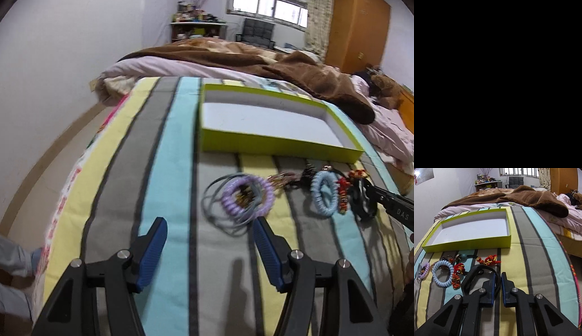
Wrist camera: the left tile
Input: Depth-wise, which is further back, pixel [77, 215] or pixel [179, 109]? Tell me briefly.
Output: Of the pair pixel [77, 215] and pixel [179, 109], the one farther out is pixel [179, 109].
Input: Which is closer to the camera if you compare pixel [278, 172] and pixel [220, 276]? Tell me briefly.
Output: Looking at pixel [278, 172] and pixel [220, 276], the camera sits closer to pixel [220, 276].
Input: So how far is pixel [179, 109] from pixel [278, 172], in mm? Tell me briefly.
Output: The distance of pixel [179, 109] from pixel [278, 172] is about 185 mm.
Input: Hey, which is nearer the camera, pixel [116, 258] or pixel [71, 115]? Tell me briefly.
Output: In the depth comparison of pixel [116, 258] and pixel [71, 115], the closer one is pixel [116, 258].
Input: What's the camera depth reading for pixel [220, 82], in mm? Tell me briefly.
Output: Pixel [220, 82] sits 381 mm from the camera.
